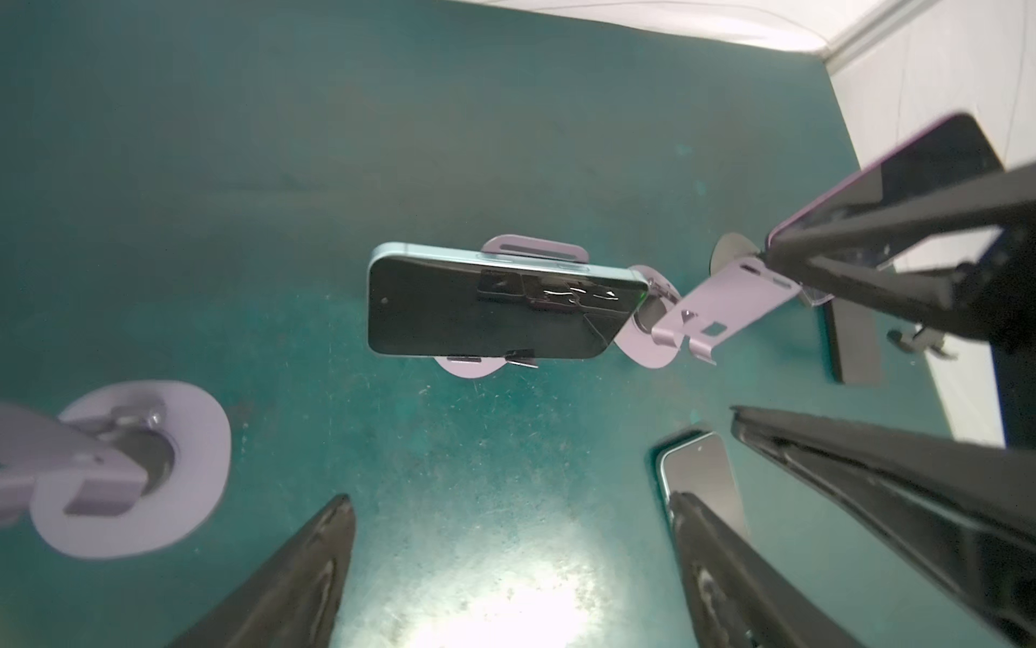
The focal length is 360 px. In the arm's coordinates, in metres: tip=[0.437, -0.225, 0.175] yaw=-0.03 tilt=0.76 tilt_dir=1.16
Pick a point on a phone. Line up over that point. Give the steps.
Phone: at (451, 302)
Going straight down, the gripper lands at: (425, 446)
Offset right in the picture ≈ -0.002 m
Offset up in the picture ≈ 0.073 m
Picture right, in the arm's axes = (cos(yaw), sin(yaw)) = (cos(-0.03), sin(-0.03)) = (1.000, -0.030)
Picture up, in the arm's axes = (-sin(yaw), cos(yaw)) = (0.030, 1.000)
Move = offset right × picture right + offset up × picture up = -0.002 × (1.000, -0.030) + 0.073 × (0.030, 1.000) = (0.000, 0.073) m
Goal = tip + move = (0.437, -0.225) + (0.000, 0.073) = (0.437, -0.152) m
Length of the move = √(0.000² + 0.073²) = 0.073 m
Lined up to begin with (within 0.02 m)? 0.073 ≥ 0.02, so no
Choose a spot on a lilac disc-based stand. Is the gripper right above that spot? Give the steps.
Lilac disc-based stand: at (742, 291)
Going straight down, the gripper lands at: (425, 446)
Offset right in the picture ≈ 0.185 m
Offset up in the picture ≈ 0.093 m
Picture right, in the arm's axes = (cos(yaw), sin(yaw)) = (cos(-0.03), sin(-0.03)) = (1.000, -0.030)
Picture up, in the arm's axes = (-sin(yaw), cos(yaw)) = (0.030, 1.000)
Move = offset right × picture right + offset up × picture up = 0.185 × (1.000, -0.030) + 0.093 × (0.030, 1.000) = (0.188, 0.087) m
Goal = tip + move = (0.437, -0.225) + (0.188, 0.087) = (0.625, -0.138) m
Length of the move = √(0.188² + 0.087²) = 0.207 m
Lined up (within 0.02 m)? 0.207 ≥ 0.02, so no
